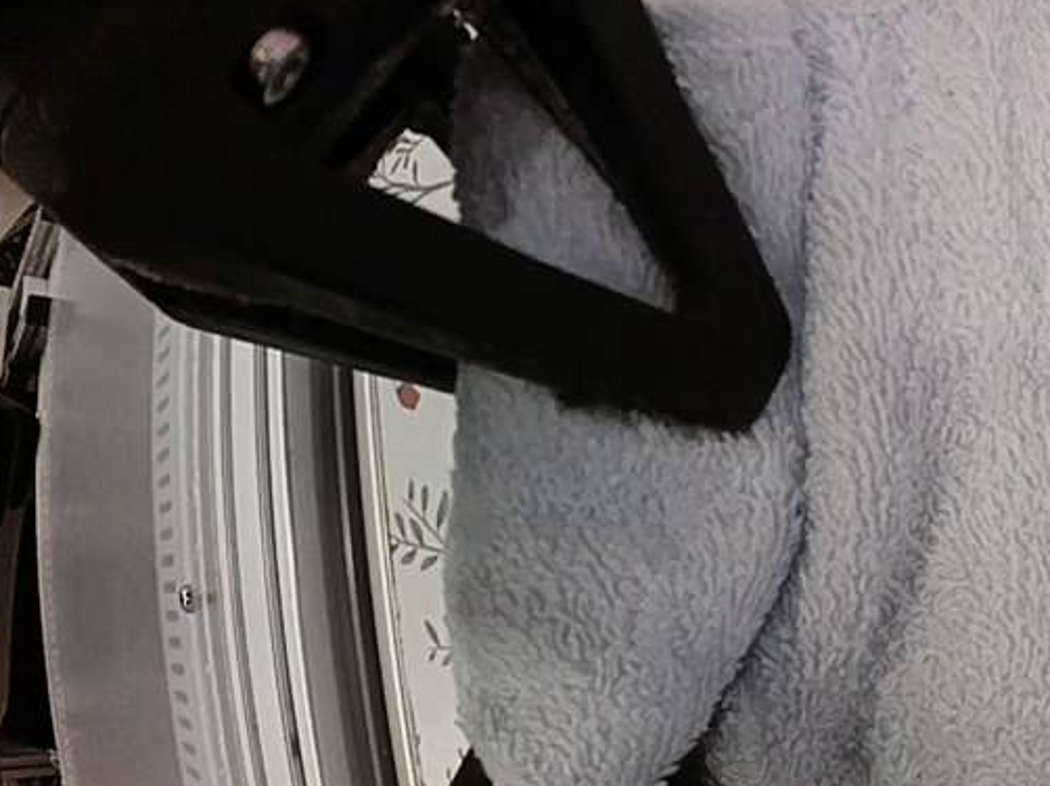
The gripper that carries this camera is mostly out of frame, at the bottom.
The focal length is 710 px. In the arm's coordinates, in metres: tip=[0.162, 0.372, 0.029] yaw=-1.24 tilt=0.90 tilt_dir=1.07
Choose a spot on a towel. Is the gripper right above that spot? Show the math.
Towel: at (923, 603)
Going straight down, the gripper lands at: (643, 721)
Offset right in the picture ≈ 0.045 m
Offset up in the picture ≈ 0.021 m
Picture right, in the arm's axes = (cos(yaw), sin(yaw)) = (cos(-1.24), sin(-1.24)) = (0.325, -0.946)
Picture up, in the arm's axes = (-sin(yaw), cos(yaw)) = (0.946, 0.325)
Move = offset right × picture right + offset up × picture up = 0.045 × (0.325, -0.946) + 0.021 × (0.946, 0.325) = (0.034, -0.036) m
Goal = tip + move = (0.162, 0.372) + (0.034, -0.036) = (0.196, 0.336) m
Length of the move = √(0.034² + (-0.036)²) = 0.050 m
Lined up (within 0.02 m)? 0.050 ≥ 0.02, so no
